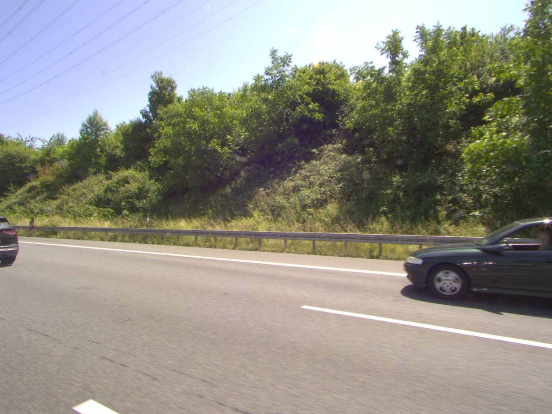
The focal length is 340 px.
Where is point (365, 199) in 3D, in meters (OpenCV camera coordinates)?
(4.58, -0.38, 17.30)

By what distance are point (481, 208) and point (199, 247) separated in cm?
1246

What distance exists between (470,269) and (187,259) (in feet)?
28.7

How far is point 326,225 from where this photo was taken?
634 inches

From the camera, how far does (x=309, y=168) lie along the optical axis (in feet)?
68.2

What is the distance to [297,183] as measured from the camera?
1950 cm

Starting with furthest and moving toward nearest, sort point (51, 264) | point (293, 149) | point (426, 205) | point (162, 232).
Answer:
point (293, 149), point (162, 232), point (426, 205), point (51, 264)

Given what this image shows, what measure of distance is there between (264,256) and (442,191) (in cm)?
864

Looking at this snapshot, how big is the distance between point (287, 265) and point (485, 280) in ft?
17.7

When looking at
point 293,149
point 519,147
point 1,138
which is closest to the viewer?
point 519,147

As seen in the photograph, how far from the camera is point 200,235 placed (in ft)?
56.2

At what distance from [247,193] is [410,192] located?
397 inches

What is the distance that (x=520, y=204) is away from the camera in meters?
13.9

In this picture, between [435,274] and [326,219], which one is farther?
[326,219]

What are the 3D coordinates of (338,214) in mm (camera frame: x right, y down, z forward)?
(2939, 335, 15846)

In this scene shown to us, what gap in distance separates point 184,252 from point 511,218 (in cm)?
1308

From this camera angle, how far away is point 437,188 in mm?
15289

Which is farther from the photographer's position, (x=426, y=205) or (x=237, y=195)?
(x=237, y=195)

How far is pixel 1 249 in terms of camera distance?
9.80m

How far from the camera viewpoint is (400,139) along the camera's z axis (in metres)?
18.3

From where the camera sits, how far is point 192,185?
22756 mm

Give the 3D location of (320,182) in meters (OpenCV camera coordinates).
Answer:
(2.48, -1.31, 18.97)

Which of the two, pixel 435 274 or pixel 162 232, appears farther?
pixel 162 232
